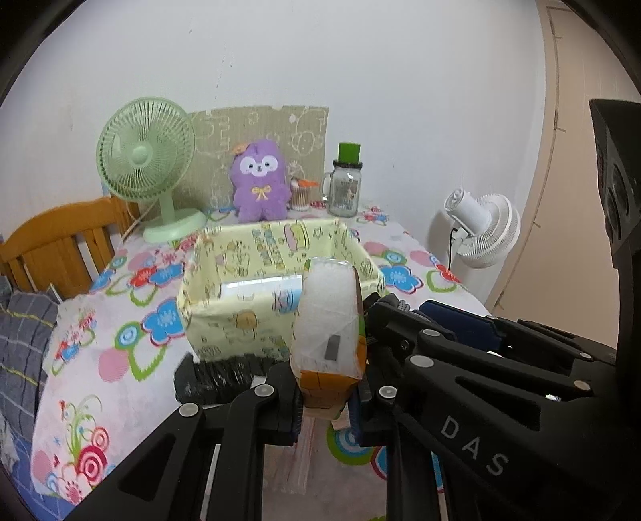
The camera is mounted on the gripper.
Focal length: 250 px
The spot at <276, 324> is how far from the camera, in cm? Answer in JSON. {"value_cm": 21.7}
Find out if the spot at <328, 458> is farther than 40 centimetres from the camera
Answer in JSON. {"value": false}
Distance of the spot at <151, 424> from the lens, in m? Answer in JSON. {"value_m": 0.174}
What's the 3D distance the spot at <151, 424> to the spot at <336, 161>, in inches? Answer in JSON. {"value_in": 23.9}
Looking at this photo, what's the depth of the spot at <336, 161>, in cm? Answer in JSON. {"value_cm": 54.5}
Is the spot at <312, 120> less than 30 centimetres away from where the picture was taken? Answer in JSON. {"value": false}
